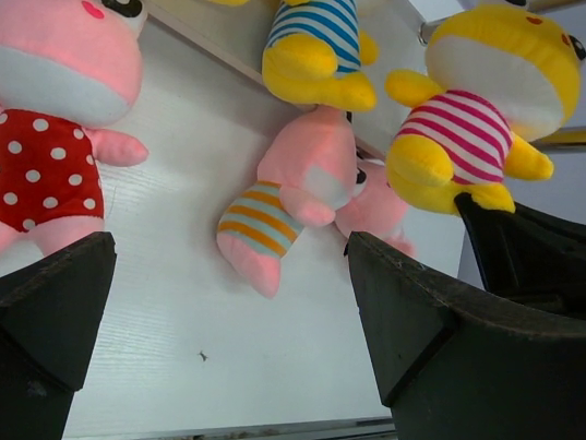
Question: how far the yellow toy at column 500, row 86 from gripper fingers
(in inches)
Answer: 10.7

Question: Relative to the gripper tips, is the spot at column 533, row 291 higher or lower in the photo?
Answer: Lower.

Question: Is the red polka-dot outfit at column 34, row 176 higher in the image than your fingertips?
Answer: Yep.

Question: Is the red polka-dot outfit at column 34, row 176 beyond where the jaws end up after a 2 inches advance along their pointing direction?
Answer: Yep.

